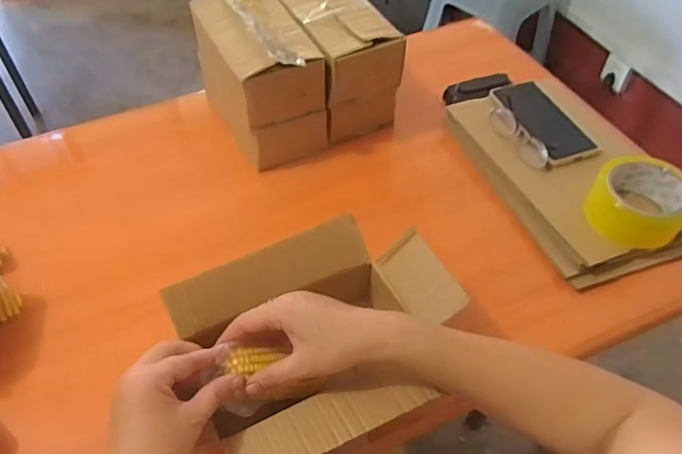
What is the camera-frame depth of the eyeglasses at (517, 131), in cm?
72.6
